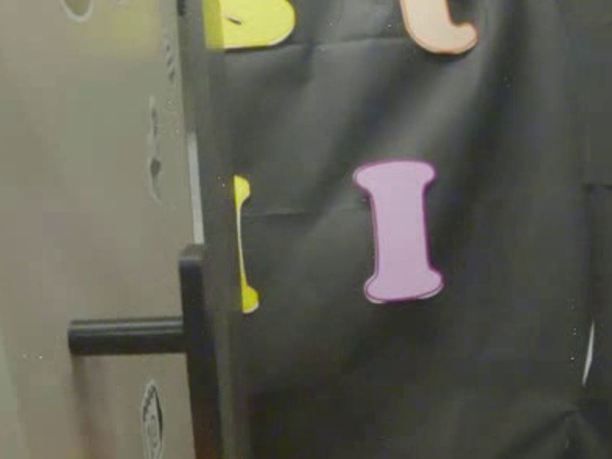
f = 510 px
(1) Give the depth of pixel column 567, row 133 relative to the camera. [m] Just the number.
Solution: 1.023
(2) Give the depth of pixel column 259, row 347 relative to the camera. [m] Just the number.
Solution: 1.008
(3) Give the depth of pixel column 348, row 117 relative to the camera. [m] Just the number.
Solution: 1.004
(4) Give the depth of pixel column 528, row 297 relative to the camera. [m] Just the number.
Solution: 1.036
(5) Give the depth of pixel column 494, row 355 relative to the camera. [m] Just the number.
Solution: 1.041
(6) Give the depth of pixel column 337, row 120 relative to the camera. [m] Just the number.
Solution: 1.004
